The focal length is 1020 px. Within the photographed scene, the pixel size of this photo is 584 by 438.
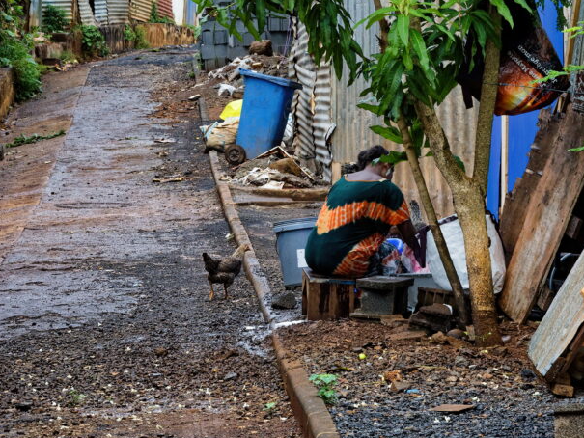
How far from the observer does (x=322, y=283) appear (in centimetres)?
756

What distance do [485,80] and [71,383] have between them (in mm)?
3391

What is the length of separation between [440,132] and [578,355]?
1.76 m

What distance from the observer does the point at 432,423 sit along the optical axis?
5.13 meters

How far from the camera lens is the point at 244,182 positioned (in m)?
15.2

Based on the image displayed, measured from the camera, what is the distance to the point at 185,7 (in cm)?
4455

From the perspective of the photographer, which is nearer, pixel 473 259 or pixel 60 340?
pixel 473 259

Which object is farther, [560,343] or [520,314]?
[520,314]

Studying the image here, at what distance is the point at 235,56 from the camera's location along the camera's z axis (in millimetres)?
25999

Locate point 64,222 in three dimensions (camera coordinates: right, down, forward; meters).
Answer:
(-2.84, 0.04, 13.06)

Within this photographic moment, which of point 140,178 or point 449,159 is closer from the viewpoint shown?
point 449,159

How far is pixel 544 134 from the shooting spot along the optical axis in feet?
22.7

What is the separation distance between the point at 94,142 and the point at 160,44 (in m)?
21.2

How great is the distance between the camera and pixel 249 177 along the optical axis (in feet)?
50.0

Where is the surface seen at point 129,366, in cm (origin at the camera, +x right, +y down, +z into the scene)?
(-114, 104, 737)

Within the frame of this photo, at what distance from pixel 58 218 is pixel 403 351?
7796 mm

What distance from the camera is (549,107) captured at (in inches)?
279

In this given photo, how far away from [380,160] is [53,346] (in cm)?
289

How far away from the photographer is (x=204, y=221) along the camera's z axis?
42.7 feet

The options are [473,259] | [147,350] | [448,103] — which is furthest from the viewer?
[448,103]

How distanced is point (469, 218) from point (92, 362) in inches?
115

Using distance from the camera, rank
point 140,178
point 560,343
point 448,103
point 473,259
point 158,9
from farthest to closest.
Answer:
point 158,9
point 140,178
point 448,103
point 473,259
point 560,343

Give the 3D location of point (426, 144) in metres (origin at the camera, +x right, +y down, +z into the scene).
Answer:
(0.89, -0.49, 6.71)
